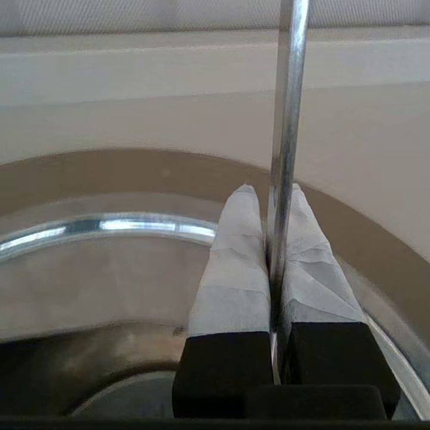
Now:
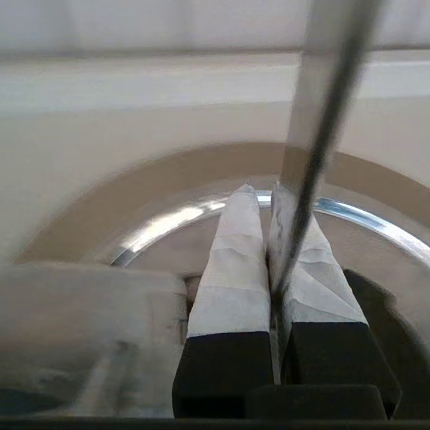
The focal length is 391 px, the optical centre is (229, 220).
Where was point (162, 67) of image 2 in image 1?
[11, 55]
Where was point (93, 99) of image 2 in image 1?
out of view
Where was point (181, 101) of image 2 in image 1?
[43, 99]
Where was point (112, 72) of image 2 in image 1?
out of view
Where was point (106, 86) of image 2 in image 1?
out of view
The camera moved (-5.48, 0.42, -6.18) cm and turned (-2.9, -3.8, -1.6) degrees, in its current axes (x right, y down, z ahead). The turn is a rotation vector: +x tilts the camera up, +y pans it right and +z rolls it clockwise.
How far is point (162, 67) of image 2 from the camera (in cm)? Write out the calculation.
Same point in image 1: (11, 55)
Lens distortion: small
With the camera's turn undone = (11, 55) rotated by (2.9, 3.8, 1.6) degrees = (44, 32)
Shift in x = 44 − 162 = -118 px
Pixels from centre = 44 − 229 = -185 px
Depth = (focal length × move right − pixels from centre × move ahead) / shift = (391 × (-5.48) − (-185) × (-6.18)) / (-118) = (-2142.68 − 1143.3) / (-118) = -3285.98 / (-118) = 27.8 cm
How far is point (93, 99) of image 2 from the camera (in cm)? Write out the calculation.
Same point in image 1: out of view, so can't triangulate
Depth ≈ 27.9 cm
